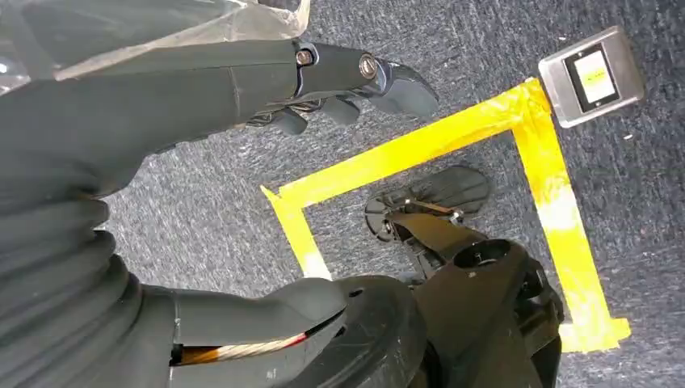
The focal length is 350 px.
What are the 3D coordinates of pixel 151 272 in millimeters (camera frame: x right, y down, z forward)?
(-524, 202, 912)

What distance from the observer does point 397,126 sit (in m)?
0.652

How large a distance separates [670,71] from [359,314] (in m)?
0.653

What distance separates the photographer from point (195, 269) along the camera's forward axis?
34.30 inches

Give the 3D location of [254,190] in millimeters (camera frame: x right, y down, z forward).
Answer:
(-211, -12, 771)

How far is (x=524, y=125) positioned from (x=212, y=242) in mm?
719

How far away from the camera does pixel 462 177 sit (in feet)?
2.079

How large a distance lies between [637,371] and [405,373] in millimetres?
792

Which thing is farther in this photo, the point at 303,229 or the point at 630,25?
the point at 303,229

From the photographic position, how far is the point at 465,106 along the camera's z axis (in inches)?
24.02

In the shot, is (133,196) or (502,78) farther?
(133,196)

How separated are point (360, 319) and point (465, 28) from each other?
574 mm

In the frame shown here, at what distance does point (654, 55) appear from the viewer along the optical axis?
0.523 m

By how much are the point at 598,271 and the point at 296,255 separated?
595 mm

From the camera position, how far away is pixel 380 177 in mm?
685

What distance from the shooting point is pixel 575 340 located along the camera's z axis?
67.2 cm

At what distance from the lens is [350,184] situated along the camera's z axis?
70.6 cm

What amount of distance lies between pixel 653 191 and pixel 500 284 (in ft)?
1.738

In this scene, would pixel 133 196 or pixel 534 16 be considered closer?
pixel 534 16

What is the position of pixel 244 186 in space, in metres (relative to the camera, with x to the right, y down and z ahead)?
(-0.234, -0.022, 0.775)

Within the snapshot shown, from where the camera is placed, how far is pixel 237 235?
0.814 metres
